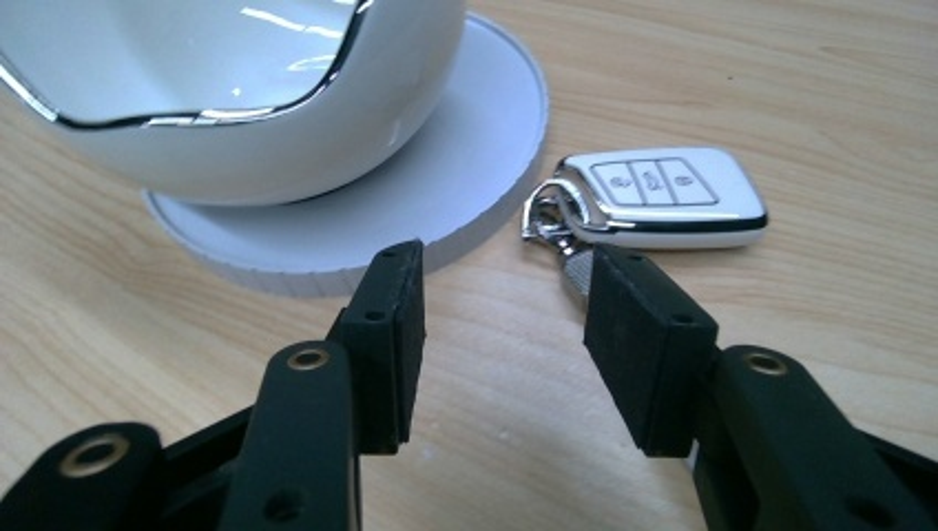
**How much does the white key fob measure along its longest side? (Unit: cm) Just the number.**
7.5

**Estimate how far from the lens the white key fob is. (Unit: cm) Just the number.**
15.8

